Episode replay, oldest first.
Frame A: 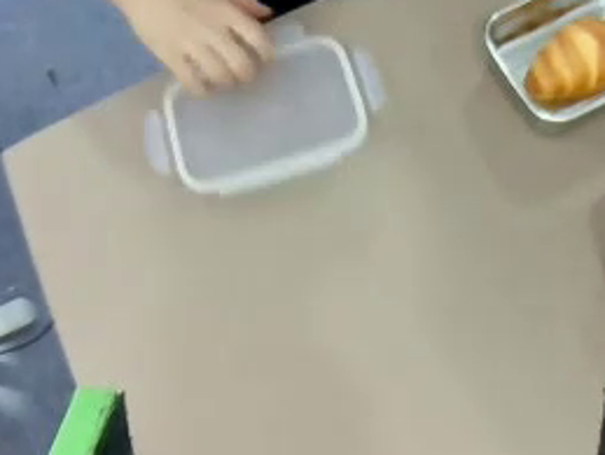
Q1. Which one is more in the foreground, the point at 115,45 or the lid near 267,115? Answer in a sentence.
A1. In the comparison between the point at 115,45 and the lid near 267,115, the closer to the camera is the lid near 267,115.

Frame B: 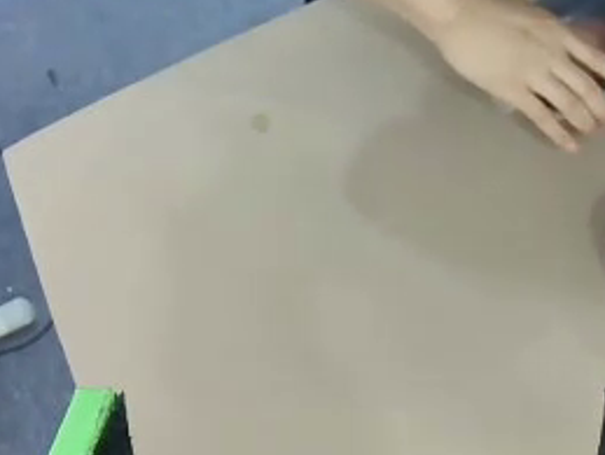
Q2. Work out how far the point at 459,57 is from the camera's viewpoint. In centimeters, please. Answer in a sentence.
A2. The picture puts the point at 459,57 at a depth of 68.6 centimetres.

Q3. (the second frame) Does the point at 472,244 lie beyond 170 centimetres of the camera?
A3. Nope

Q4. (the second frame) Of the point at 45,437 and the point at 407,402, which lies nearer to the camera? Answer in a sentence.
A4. Between the point at 45,437 and the point at 407,402, the one closer to the camera is the point at 407,402.

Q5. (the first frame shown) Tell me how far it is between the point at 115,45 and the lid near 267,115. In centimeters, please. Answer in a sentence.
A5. The vector from the point at 115,45 to the lid near 267,115 has a length of 123.6 centimetres.

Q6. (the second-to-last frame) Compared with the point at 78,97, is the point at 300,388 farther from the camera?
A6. Nope

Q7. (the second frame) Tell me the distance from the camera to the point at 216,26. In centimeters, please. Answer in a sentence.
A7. Along the camera's viewing axis, the point at 216,26 is 188.8 centimetres out.

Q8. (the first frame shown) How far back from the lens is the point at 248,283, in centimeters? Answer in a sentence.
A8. The estimated depth of the point at 248,283 from the camera is 76.6 centimetres.

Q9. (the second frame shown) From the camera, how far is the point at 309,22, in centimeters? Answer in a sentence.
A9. The camera is separated from the point at 309,22 by 84.1 centimetres.

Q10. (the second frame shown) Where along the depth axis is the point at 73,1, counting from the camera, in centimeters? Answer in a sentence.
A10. The point at 73,1 is at a depth of 197.0 centimetres.

